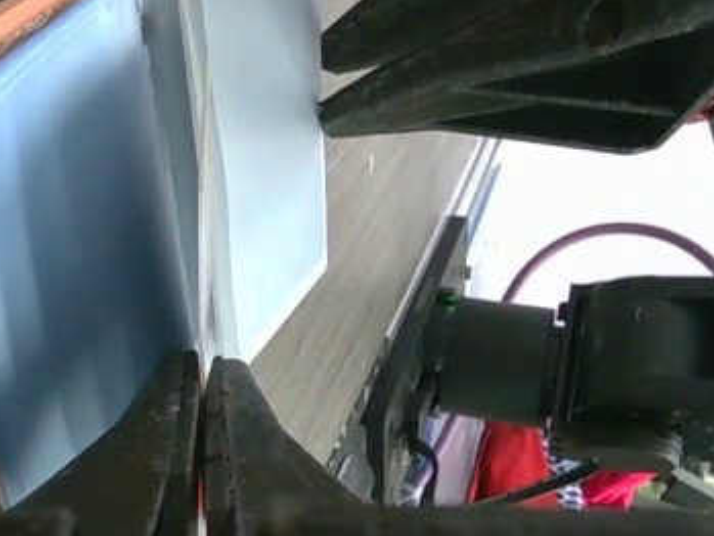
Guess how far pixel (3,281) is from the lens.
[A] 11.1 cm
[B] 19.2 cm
[A]
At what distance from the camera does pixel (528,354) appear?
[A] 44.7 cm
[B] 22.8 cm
[A]
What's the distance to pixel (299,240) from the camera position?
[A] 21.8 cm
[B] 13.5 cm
[A]
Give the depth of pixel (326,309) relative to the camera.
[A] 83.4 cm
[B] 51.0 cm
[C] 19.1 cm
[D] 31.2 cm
[D]
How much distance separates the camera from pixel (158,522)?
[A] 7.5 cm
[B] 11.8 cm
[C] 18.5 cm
[A]
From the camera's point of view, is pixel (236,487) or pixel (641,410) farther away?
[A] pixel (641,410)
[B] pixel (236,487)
[A]
